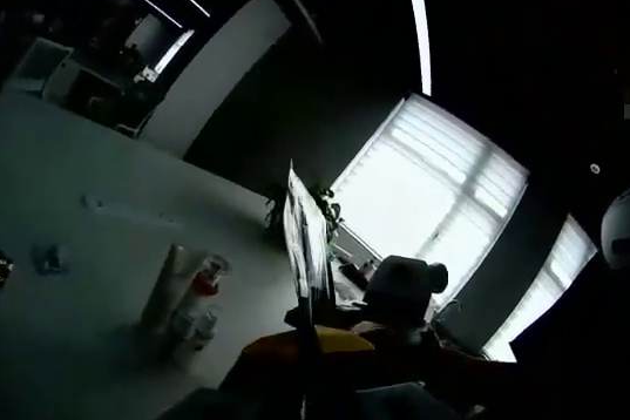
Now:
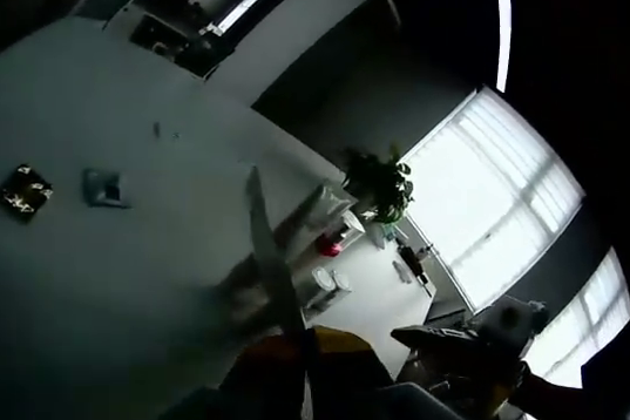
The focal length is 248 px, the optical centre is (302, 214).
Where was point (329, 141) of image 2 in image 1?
[266, 173]
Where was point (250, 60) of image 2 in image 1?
[182, 103]
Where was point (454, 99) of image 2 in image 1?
[383, 112]
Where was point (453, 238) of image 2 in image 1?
[400, 246]
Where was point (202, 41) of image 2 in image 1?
[135, 92]
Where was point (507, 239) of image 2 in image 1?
[456, 235]
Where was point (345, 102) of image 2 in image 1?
[277, 133]
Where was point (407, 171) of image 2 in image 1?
[331, 194]
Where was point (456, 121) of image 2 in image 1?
[388, 133]
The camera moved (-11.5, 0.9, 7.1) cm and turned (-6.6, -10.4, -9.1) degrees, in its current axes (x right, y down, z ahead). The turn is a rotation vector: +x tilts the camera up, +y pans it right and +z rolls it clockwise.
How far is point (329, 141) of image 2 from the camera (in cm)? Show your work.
Same point in image 1: (266, 173)
Lens distortion: small
With the camera's turn undone = (266, 173) rotated by (6.6, 10.4, 9.1) degrees = (320, 142)
Shift in x = 320 - 329 = -9 px, too small to triangulate
Estimated depth: about 291.8 cm
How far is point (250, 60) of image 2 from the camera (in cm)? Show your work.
Same point in image 1: (182, 103)
Lens distortion: too large to triangulate
Estimated depth: about 236.7 cm
